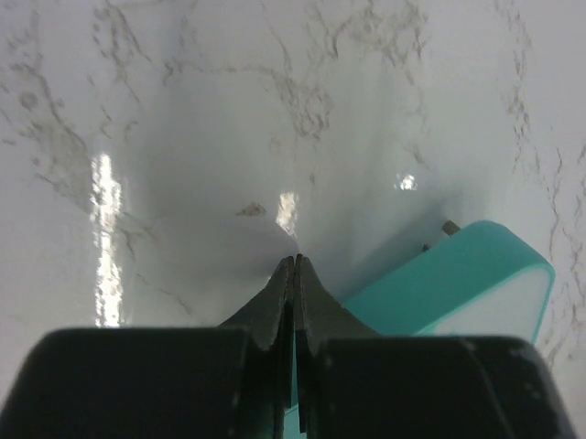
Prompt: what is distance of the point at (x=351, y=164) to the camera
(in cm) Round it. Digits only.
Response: 15

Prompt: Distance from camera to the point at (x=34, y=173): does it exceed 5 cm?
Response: yep

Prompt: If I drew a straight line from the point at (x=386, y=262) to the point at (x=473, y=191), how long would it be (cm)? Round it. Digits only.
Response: 5

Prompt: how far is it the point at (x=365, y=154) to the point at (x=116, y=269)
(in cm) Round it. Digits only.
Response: 10

